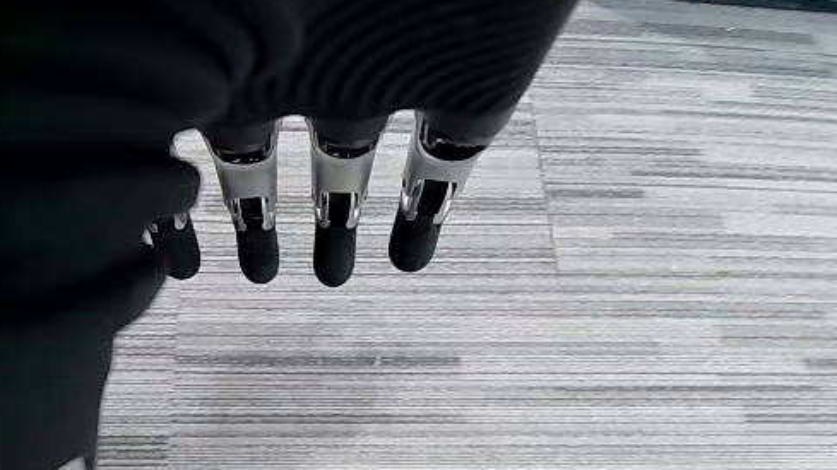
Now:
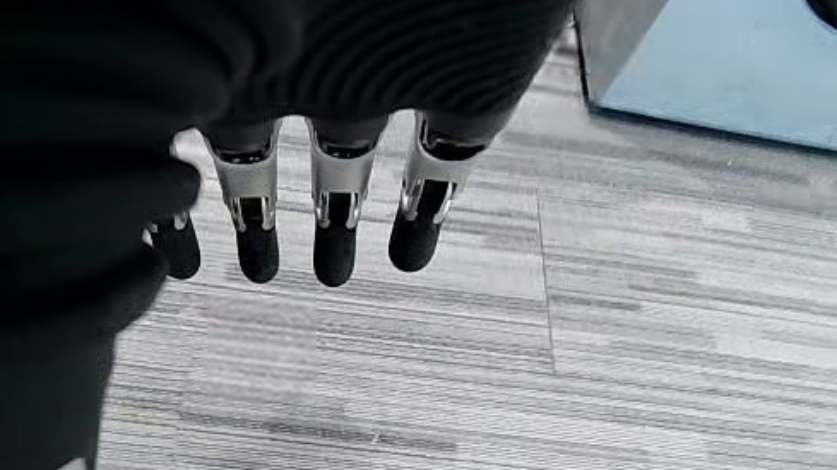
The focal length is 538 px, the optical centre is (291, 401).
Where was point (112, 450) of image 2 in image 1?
[112, 400]
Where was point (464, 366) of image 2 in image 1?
[463, 276]
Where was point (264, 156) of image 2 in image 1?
on the gripper
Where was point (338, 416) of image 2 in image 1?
[337, 342]
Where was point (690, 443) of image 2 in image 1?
[702, 330]
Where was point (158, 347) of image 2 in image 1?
hidden
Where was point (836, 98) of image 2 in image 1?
out of view
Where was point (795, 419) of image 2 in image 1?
[809, 294]
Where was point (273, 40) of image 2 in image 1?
on the gripper
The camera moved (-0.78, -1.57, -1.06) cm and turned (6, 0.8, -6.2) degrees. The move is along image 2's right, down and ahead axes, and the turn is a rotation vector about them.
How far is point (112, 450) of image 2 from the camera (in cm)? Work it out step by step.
Match in image 1: (112, 400)
Lens distortion: small
Corrected for the turn = (112, 400) rotated by (-6, -0.8, 6.2) degrees = (101, 437)
Parallax in y = 437 - 450 = -13 px
Pixels from centre = 437 - 401 = 36 px
Depth = (focal length * move down - pixels from centre * move ahead) / parallax = (538 * (-1.57) - 36 * (-1.06)) / (-13) = (-844.66 - (-38.16)) / (-13) = -806.5 / (-13) = 62.0 cm
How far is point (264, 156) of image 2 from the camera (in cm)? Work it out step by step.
Match in image 1: it moves with the camera, so can't triangulate
Depth: about 13.7 cm
